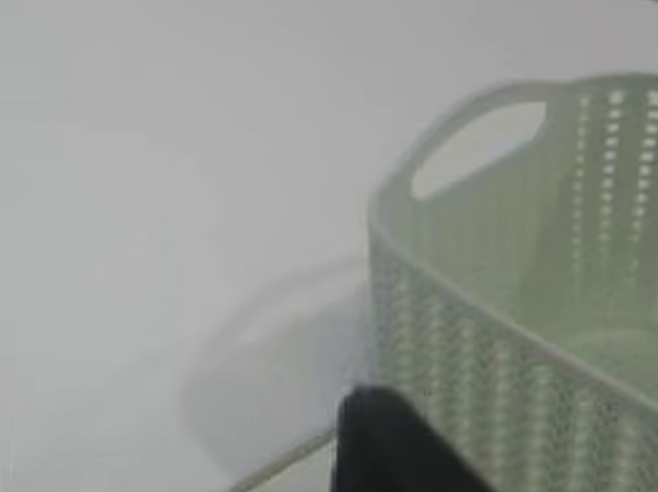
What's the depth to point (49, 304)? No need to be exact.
approximately 45 cm
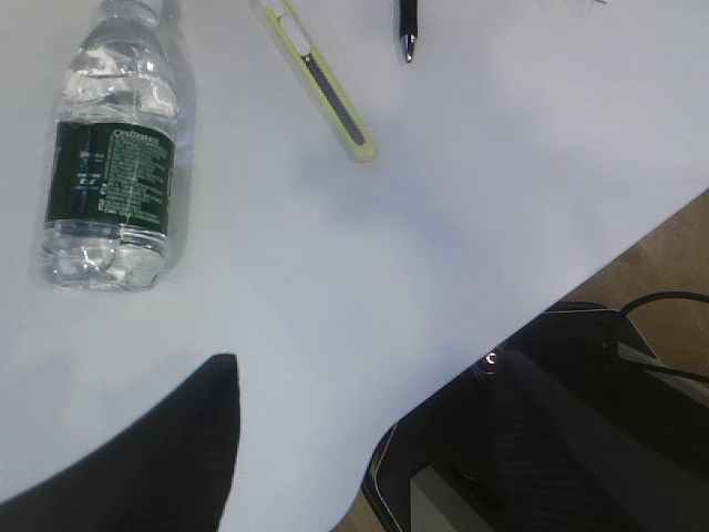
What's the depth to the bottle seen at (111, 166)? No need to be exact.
approximately 27 cm
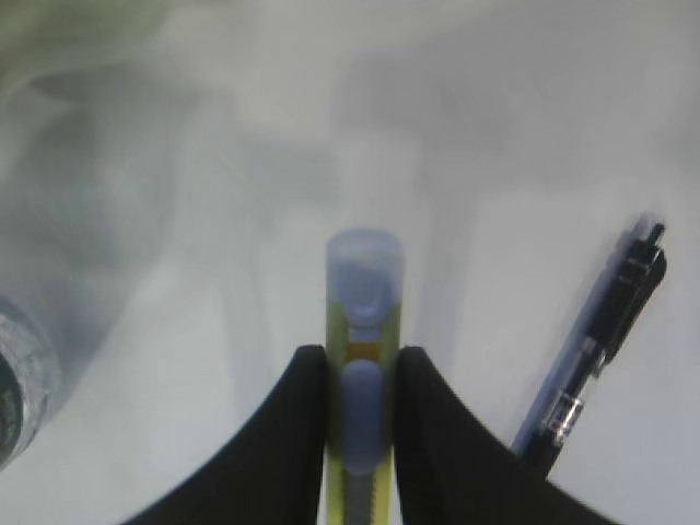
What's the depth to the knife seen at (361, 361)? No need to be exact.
approximately 11 cm
